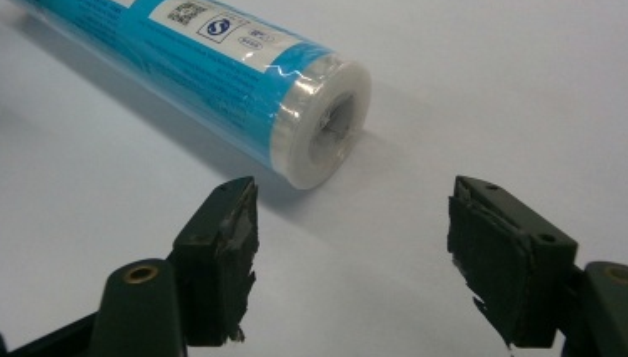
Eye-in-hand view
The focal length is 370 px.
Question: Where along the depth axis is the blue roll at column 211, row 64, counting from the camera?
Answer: 155 millimeters.

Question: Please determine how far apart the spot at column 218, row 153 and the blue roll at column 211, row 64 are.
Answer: It comes to 58 millimeters.

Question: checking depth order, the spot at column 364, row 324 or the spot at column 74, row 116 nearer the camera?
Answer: The spot at column 364, row 324 is nearer.

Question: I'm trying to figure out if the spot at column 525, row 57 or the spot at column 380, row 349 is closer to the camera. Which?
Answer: The spot at column 380, row 349, it seems.

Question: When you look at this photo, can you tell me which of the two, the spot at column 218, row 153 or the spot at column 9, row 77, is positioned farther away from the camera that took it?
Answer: The spot at column 9, row 77 is the farther one.

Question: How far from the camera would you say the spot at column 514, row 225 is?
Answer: Roughly 74 millimeters from the viewpoint.

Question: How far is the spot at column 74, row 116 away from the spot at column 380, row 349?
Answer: Somewhere around 227 millimeters.

